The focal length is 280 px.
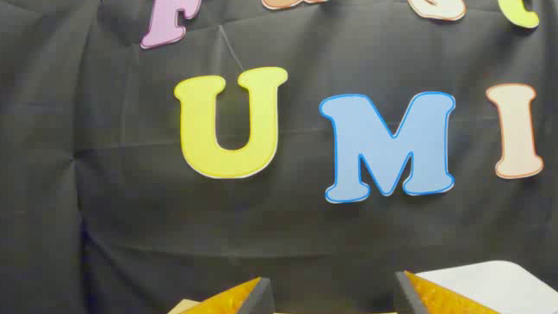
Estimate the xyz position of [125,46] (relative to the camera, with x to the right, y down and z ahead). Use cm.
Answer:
(-53.1, -40.3, 74.8)

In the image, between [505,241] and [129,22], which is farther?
[129,22]

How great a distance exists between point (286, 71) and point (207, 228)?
49.4 centimetres

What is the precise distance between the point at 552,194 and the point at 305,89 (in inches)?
30.77

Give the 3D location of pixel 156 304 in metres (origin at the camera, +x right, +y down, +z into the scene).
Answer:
(-0.474, 0.590, 0.796)

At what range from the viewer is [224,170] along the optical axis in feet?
2.168

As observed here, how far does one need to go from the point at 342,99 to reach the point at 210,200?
0.432 m

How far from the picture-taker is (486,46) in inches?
20.25

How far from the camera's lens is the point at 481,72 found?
526 mm

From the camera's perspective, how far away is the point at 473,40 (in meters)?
0.529

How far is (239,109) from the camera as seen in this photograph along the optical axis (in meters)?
0.666

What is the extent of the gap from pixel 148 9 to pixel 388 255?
1.123m

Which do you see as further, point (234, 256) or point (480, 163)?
point (234, 256)

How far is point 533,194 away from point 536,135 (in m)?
0.190

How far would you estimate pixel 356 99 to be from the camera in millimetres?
592

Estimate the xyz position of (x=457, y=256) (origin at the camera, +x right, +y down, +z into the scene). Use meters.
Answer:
(0.437, 0.293, 0.543)

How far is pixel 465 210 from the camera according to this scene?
540 millimetres

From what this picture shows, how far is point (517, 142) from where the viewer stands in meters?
0.501

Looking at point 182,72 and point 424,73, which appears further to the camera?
point 182,72

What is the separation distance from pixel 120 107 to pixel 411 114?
2.676 ft

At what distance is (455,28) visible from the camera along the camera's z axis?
54.9 centimetres
